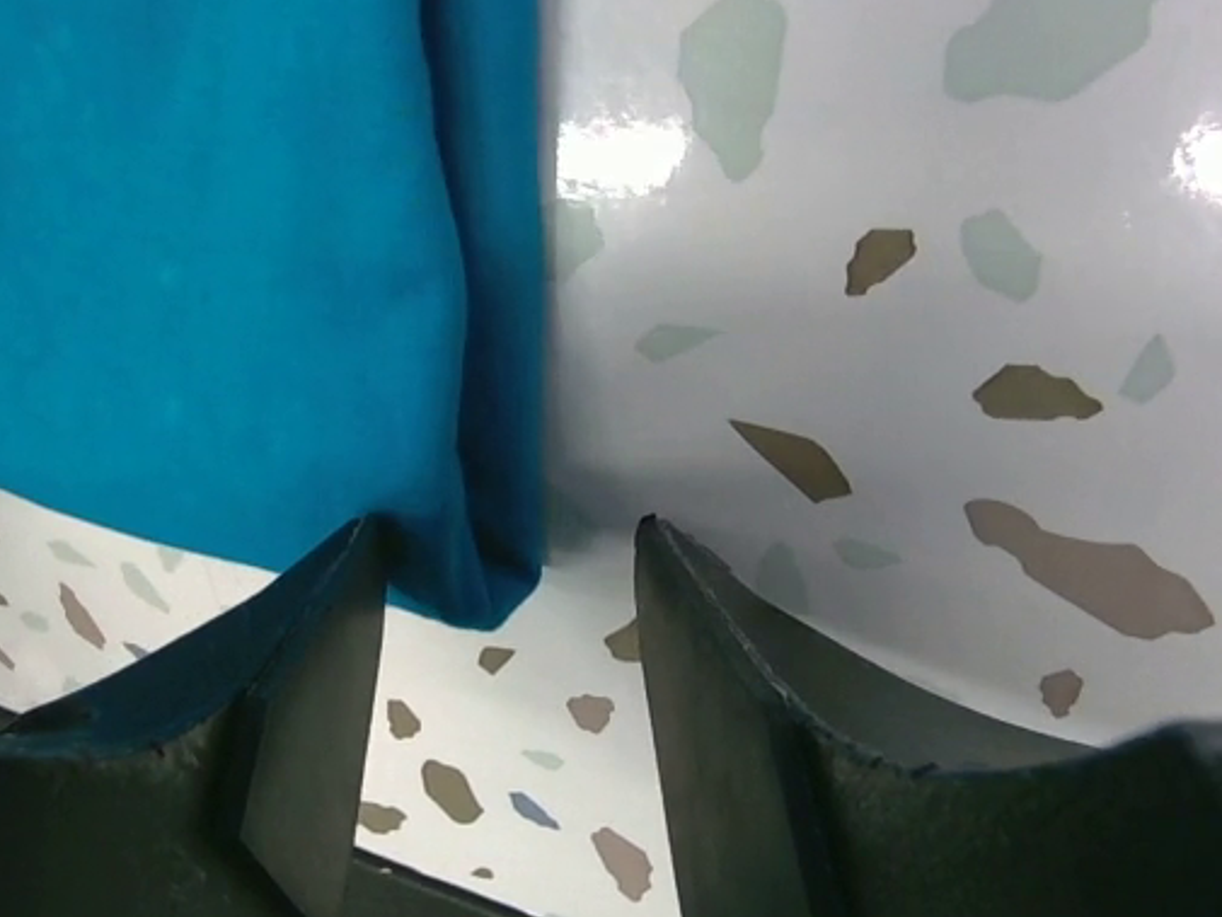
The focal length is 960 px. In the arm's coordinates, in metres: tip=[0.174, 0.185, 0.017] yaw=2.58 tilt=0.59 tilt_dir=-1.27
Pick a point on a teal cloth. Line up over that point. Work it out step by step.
Teal cloth: pixel (129, 134)
Spot straight below the gripper: (523, 524)
Gap right in the picture ≈ -0.067 m
Gap up in the picture ≈ 0.056 m
Picture right, in the arm's axes = (cos(yaw), sin(yaw)) = (cos(2.58), sin(2.58)) = (-0.846, 0.533)
Picture up, in the arm's axes = (-sin(yaw), cos(yaw)) = (-0.533, -0.846)
Move = gap right × picture right + gap up × picture up = -0.067 × (-0.846, 0.533) + 0.056 × (-0.533, -0.846) = (0.027, -0.083) m
Goal = tip + move = (0.174, 0.185) + (0.027, -0.083) = (0.201, 0.102) m
Length of the move = √(0.027² + (-0.083)²) = 0.087 m
Already lined up (within 0.02 m)? 0.087 ≥ 0.02, so no
